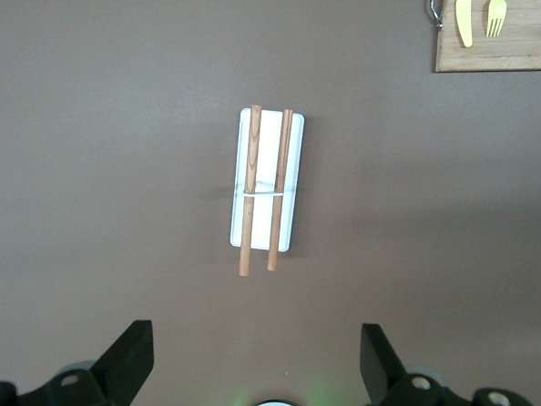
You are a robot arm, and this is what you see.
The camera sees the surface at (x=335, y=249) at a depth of 24.9 in.
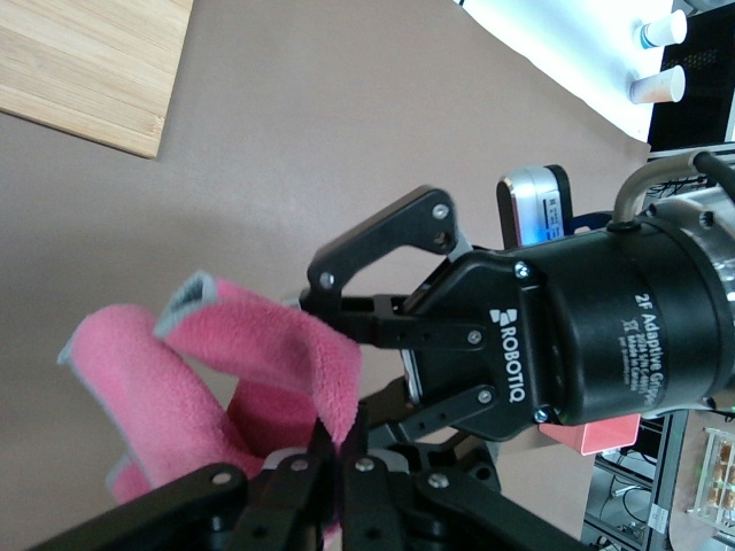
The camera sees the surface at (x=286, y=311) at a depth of 6.1 in.
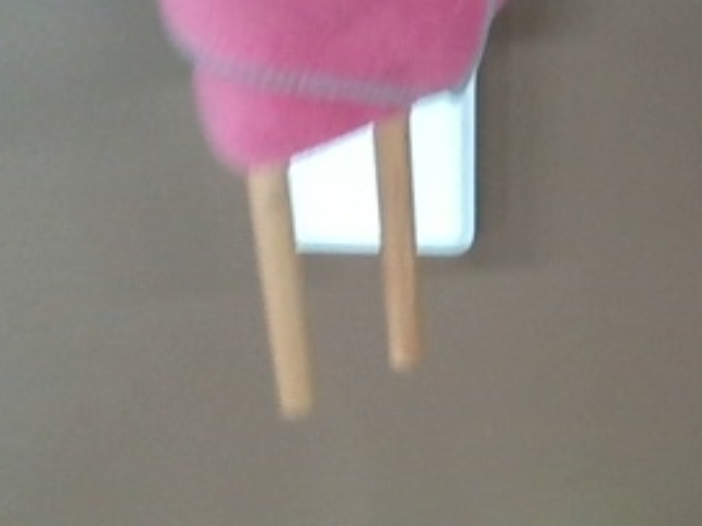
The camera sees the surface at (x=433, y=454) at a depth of 22.9 in.
